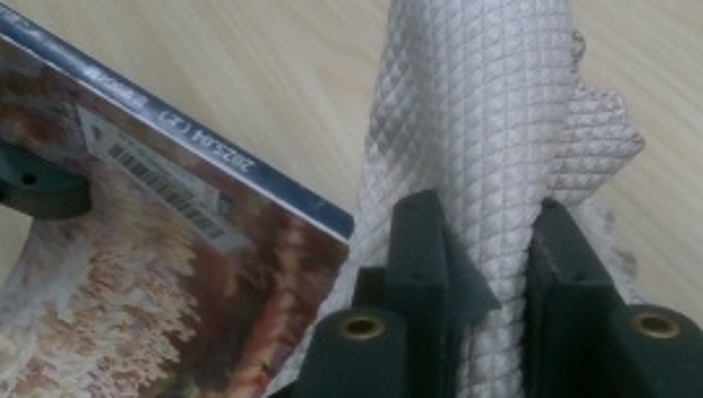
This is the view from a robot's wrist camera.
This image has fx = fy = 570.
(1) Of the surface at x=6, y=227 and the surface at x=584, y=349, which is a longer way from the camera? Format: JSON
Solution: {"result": "surface at x=6, y=227"}
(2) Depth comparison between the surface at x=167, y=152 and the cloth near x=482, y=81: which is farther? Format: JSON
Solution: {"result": "surface at x=167, y=152"}
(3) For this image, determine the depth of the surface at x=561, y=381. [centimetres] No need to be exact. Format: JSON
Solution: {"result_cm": 7}
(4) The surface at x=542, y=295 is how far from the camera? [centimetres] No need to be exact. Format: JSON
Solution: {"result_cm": 7}
